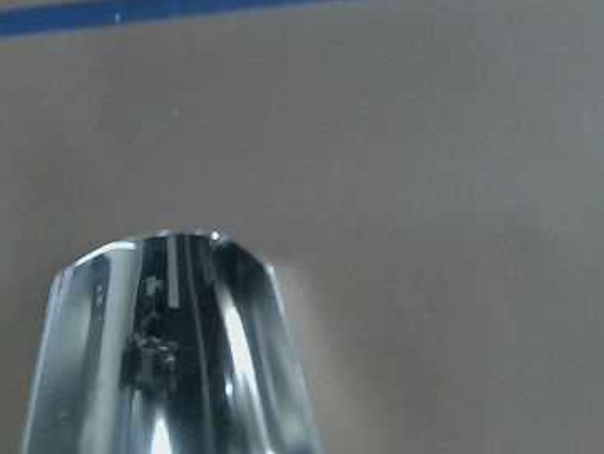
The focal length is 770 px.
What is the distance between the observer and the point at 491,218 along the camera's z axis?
24.9 centimetres

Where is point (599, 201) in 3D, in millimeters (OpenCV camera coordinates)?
(92, -8, 248)

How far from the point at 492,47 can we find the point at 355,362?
0.354 feet

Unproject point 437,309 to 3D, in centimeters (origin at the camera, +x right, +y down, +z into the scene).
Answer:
(4.2, 2.6, 24.9)

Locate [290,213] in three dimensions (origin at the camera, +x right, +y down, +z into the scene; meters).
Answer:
(-0.004, -0.004, 0.248)

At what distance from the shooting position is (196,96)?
0.248 meters

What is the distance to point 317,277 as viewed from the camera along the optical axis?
0.249 m

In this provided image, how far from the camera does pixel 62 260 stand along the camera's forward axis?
250 millimetres

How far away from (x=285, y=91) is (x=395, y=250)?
62mm

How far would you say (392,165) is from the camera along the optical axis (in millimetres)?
248

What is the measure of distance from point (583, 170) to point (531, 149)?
17mm

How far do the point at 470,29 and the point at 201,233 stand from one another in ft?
0.349

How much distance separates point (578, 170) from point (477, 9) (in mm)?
59

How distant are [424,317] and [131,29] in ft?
0.434

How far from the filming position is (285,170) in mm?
248

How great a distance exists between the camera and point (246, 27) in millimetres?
248

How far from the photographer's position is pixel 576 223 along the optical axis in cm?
24.8

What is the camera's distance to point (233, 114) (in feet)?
0.814
